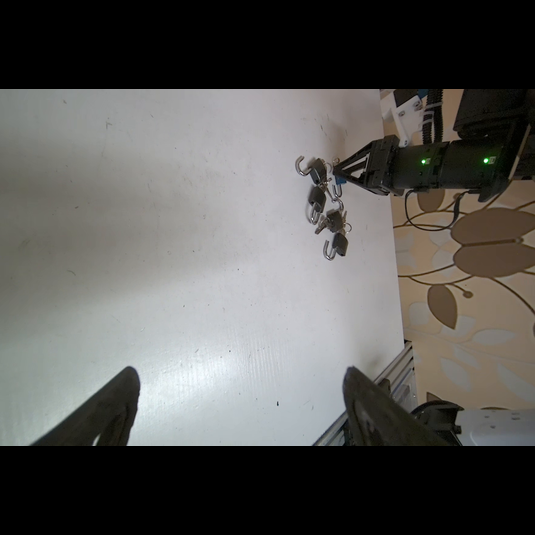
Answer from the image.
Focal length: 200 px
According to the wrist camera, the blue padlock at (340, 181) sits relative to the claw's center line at 4.2 cm up.
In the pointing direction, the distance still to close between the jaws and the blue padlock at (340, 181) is 35.4 cm.
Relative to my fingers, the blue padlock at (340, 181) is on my right.
